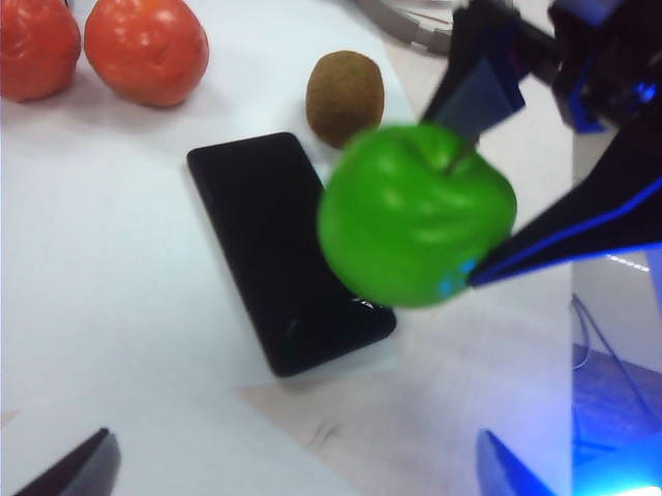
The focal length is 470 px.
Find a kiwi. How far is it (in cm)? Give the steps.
Location: (345, 87)
Opposite edges: (306, 99), (383, 99)
Size in pixels = 383 - 306 = 77 px
Real size ≈ 5.4 cm
Depth = focal length * real size / size in pixels = 470 * 5.4 / 77 = 33.0 cm
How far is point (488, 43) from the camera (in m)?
0.21
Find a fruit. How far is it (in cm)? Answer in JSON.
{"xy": [415, 207], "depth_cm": 17.5}
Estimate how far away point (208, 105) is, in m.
0.36
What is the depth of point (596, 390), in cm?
116.6
